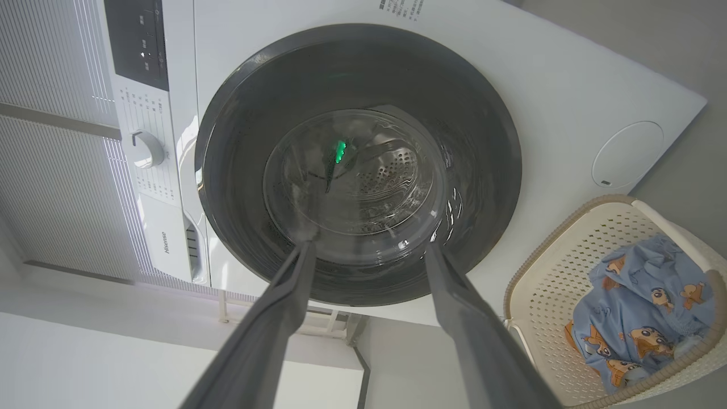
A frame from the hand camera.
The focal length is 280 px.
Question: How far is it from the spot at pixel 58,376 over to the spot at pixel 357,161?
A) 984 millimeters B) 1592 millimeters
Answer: B

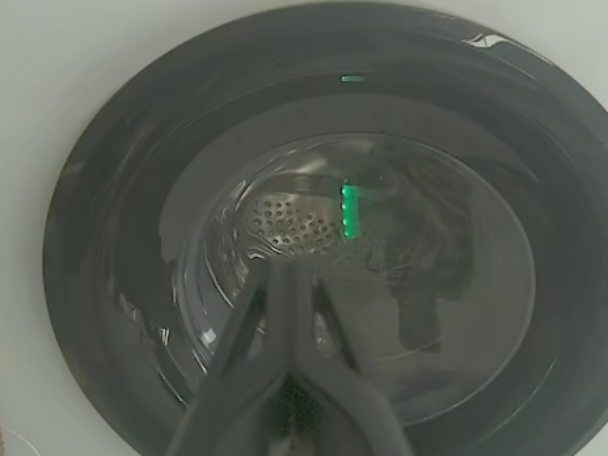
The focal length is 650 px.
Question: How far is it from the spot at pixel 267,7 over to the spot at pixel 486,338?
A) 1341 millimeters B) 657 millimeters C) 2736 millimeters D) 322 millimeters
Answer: D

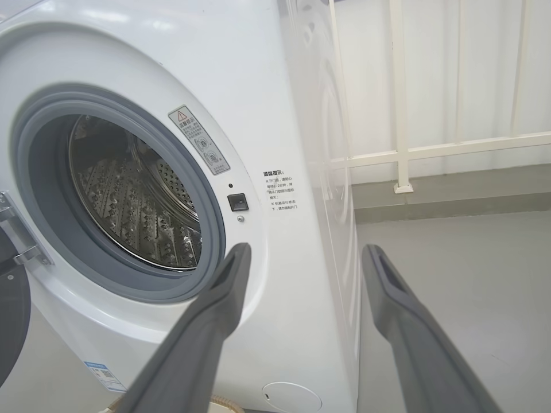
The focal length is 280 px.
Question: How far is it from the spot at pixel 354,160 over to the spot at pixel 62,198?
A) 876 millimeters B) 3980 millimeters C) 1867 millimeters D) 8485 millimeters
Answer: A

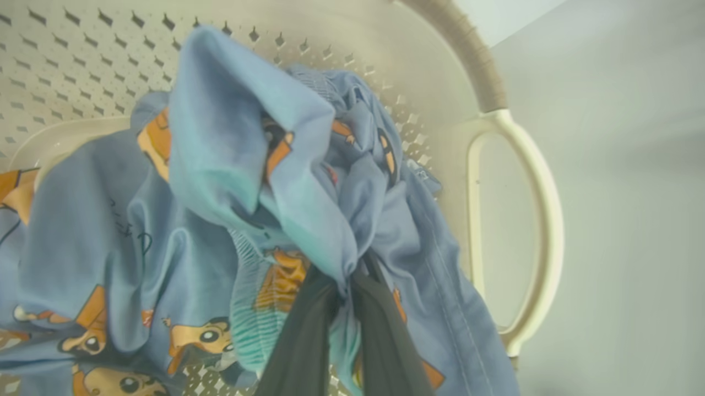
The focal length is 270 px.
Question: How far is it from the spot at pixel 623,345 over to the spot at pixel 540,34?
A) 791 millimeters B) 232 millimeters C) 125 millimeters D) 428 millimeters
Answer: D

